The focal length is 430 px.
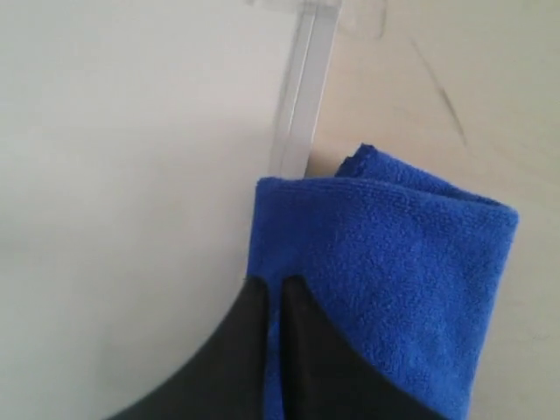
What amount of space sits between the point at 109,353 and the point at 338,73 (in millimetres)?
139

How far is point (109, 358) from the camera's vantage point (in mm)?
154

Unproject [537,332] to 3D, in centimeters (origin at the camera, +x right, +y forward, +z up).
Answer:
(10.1, 17.0, -5.5)

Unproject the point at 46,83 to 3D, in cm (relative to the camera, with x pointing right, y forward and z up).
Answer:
(-8.9, 16.8, 4.2)

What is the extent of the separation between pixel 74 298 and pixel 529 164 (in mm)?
187

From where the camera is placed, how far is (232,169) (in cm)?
16.8

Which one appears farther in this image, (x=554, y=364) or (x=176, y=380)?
(x=554, y=364)

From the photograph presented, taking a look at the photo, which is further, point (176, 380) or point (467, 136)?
point (467, 136)

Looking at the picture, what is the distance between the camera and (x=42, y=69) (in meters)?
0.169

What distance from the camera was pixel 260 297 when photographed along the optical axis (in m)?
0.100

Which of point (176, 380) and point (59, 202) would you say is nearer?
point (176, 380)

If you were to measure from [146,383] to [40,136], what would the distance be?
9.9 cm

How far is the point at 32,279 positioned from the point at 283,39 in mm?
132

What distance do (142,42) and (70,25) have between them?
0.029m

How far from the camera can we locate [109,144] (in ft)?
0.544

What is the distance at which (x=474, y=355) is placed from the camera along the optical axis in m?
0.140

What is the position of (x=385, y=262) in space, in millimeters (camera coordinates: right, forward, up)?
(33, 133, -22)

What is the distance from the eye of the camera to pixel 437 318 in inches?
5.36

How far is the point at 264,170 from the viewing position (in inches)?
6.63

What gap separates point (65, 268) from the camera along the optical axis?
15.7cm

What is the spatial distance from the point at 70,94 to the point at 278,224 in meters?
0.099
